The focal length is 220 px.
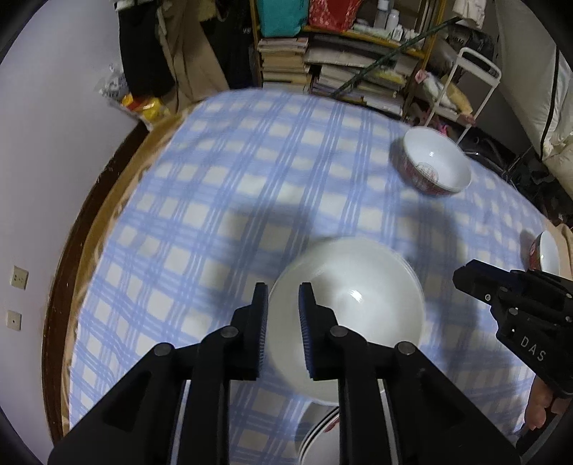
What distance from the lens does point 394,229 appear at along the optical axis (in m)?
0.238

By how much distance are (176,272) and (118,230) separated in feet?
0.438

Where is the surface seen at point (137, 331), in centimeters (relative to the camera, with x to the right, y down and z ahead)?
(-17.3, 11.7, 20.1)

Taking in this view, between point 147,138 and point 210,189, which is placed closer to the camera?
point 210,189

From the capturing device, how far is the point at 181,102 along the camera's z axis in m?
0.783

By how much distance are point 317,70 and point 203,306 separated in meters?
0.980

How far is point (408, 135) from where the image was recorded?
247mm

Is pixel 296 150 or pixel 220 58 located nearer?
pixel 296 150

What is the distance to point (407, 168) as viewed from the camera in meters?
0.252

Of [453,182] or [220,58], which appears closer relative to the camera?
[453,182]

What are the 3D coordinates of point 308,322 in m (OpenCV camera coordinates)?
(0.010, 0.037, 0.085)

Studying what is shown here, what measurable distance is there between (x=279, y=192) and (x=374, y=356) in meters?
0.216

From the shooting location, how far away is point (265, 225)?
0.241 m

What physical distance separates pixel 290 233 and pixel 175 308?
152 mm

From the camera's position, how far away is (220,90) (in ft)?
2.589

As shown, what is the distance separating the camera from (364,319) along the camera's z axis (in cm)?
18.2

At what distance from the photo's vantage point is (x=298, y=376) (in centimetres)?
14.4

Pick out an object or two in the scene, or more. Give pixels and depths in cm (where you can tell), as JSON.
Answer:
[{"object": "larger red-patterned bowl", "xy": [433, 168], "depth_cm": 27.7}, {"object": "round table", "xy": [197, 196], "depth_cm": 26.0}, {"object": "small red bowl", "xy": [545, 255]}, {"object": "plain white bowl", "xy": [354, 304], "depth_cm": 18.7}]
